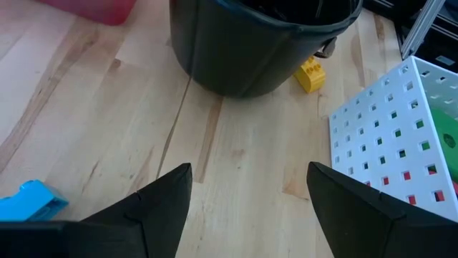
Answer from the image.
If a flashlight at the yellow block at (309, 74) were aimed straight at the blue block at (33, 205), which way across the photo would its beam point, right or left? left
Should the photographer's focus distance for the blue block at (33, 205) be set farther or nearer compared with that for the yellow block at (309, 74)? nearer
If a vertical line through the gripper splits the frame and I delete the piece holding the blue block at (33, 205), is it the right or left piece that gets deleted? left
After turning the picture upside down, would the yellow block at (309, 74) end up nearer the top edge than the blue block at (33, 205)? no
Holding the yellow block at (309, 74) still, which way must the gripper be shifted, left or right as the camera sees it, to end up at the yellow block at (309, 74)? right
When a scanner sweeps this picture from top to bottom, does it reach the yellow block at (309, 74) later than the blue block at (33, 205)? no
